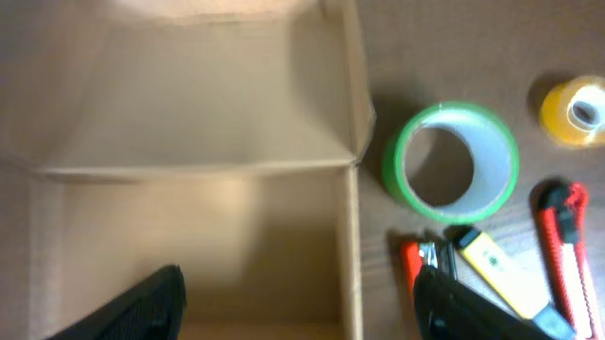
**Question:** To shift the view from the yellow tape roll at x=572, y=112 toward the green-edged tape roll at x=467, y=119, should the camera pan left or right?
**Answer:** left

**Question:** After flipping this image so top swaps with bottom, is the yellow tape roll at x=572, y=112 on the right or left?
**Answer:** right

